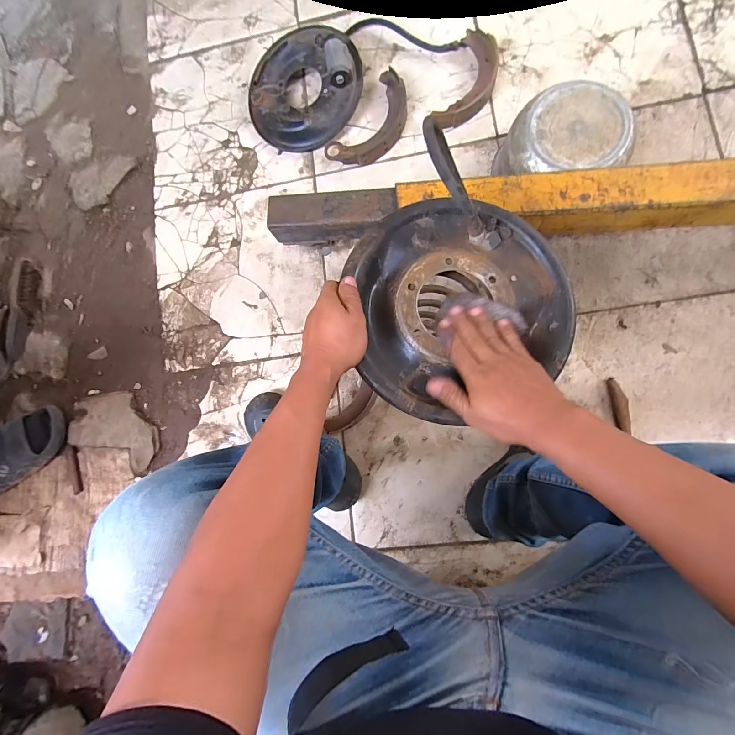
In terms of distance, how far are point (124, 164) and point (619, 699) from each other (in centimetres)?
122.6

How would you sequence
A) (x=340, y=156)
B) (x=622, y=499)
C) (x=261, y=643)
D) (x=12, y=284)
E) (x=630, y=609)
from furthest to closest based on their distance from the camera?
(x=12, y=284) > (x=340, y=156) > (x=630, y=609) > (x=622, y=499) > (x=261, y=643)

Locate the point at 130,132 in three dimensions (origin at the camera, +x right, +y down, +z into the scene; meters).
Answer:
(-0.577, -0.573, 0.856)

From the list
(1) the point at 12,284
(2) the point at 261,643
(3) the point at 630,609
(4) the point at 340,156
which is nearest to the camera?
(2) the point at 261,643

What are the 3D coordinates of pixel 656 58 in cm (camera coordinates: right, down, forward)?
(57.4, -61.5, 69.9)

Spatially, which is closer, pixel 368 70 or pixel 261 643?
pixel 261 643

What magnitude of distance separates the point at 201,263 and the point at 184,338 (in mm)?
177

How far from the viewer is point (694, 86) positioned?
2.235ft

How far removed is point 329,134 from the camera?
77.0 centimetres

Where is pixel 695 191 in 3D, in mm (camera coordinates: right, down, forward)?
(475, -255, 509)

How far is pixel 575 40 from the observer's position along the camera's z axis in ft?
2.377

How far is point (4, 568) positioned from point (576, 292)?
1334mm

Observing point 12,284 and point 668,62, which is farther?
point 12,284

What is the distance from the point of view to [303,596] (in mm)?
303

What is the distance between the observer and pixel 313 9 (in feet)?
2.736

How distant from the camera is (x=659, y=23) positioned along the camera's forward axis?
70.4 cm

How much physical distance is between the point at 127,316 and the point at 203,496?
71.4cm

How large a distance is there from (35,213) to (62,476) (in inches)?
26.06

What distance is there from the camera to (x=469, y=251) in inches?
16.77

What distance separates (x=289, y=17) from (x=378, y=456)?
1.036m

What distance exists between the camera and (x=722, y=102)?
2.210ft

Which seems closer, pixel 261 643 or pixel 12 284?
pixel 261 643

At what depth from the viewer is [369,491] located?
69.0 centimetres
